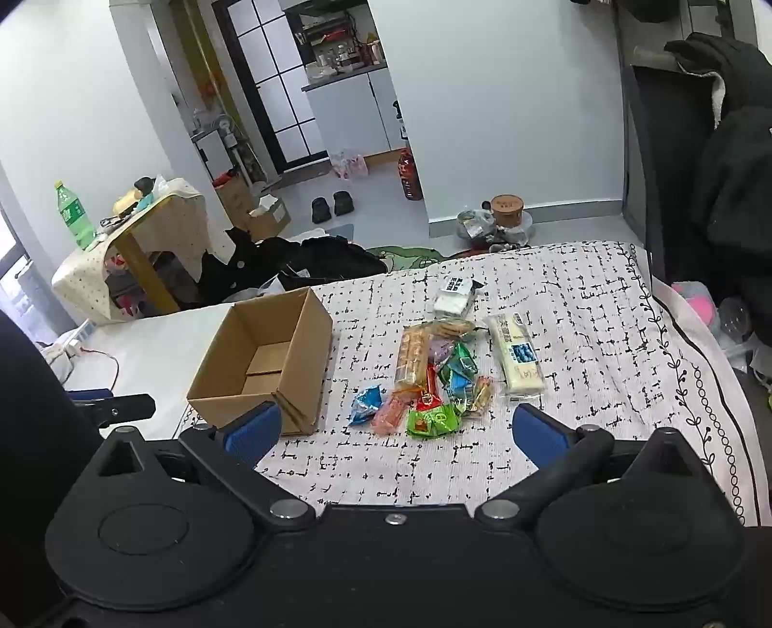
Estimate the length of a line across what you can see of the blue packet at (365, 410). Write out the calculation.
Real size ≈ 4.3 cm
Opposite edges: (363, 422), (369, 388)
Size in the image = √((369 - 363)² + (422 - 388)²) = 35 px
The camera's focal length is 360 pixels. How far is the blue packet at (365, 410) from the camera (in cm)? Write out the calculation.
Depth = focal length × real size / size in the image = 360 × 4.3 / 35 = 44.2 cm
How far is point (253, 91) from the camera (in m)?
2.638
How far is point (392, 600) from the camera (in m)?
0.037
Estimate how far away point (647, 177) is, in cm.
38.6
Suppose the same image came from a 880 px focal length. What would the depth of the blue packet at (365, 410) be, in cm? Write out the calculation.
Depth = focal length × real size / size in the image = 880 × 4.3 / 35 = 108.1 cm
